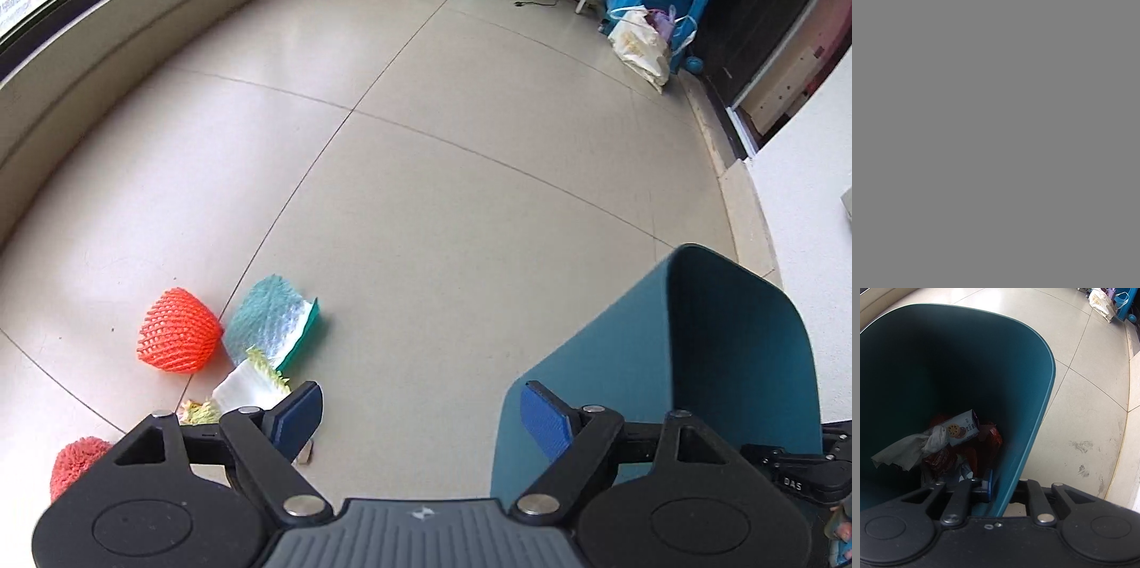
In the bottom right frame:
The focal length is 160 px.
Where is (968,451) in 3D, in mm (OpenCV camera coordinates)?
(-62, 47, 309)

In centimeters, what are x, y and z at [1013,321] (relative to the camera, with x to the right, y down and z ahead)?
(1.1, -8.7, 11.0)

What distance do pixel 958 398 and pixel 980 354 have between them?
12.4cm

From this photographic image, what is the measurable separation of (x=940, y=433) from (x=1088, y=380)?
0.49 metres

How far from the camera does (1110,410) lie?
1.475ft

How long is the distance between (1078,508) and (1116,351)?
872mm

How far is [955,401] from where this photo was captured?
29.3cm

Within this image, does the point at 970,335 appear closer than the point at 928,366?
Yes

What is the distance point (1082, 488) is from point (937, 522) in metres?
0.41

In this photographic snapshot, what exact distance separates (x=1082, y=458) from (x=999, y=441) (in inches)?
9.67

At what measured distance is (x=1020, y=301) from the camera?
622 millimetres

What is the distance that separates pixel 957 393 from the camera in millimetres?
271

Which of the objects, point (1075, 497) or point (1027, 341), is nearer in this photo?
point (1075, 497)

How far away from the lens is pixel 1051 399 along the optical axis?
43.4 centimetres

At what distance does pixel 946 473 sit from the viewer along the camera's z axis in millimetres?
265

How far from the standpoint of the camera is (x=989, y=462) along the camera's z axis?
31.0 centimetres

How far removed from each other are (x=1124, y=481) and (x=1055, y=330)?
611 mm

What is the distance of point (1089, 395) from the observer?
1.500ft

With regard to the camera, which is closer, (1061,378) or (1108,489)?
(1108,489)

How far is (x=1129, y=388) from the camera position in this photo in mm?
501

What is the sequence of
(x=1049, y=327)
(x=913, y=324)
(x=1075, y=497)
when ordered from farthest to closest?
(x=1049, y=327) → (x=913, y=324) → (x=1075, y=497)

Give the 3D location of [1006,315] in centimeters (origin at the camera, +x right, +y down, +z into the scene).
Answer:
(2.7, -47.9, 55.8)

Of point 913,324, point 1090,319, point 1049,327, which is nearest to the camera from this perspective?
point 913,324
